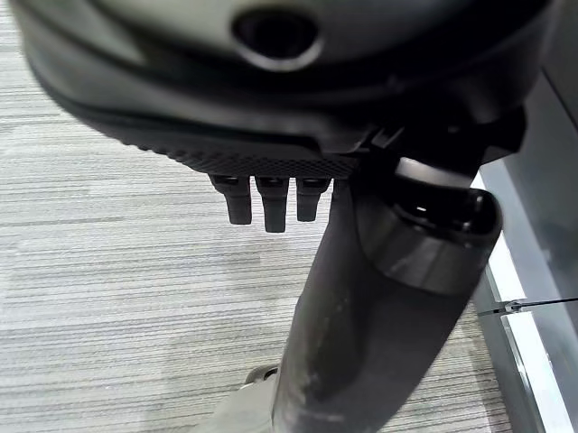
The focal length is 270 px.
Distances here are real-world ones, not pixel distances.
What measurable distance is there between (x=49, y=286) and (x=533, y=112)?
1045mm

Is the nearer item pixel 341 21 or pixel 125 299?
pixel 341 21

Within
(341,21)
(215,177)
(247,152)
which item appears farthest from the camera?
(215,177)

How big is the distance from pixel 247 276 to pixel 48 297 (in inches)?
14.78

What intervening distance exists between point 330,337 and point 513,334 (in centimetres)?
54.1

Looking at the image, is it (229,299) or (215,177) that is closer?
(215,177)

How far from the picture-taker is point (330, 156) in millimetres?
64

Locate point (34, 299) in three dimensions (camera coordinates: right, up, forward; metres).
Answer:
(-0.507, -0.136, 0.524)

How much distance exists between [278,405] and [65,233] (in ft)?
2.253

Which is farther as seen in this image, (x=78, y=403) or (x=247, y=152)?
(x=78, y=403)

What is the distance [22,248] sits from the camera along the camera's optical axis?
553mm

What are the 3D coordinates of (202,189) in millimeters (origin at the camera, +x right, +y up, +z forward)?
(-225, 87, 628)

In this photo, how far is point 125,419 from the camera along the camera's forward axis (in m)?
0.478

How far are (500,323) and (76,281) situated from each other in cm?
79.2

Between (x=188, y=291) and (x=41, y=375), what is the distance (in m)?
0.279

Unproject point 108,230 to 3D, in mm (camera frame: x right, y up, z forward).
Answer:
(-403, -4, 580)

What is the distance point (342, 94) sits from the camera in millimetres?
49

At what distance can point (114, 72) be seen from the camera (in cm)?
4.7

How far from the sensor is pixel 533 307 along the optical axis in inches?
17.75

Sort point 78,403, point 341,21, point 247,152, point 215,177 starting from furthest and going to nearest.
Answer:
1. point 78,403
2. point 215,177
3. point 247,152
4. point 341,21

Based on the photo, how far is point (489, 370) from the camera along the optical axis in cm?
55.4

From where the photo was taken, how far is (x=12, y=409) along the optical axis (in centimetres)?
46.5

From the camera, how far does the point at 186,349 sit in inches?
20.44
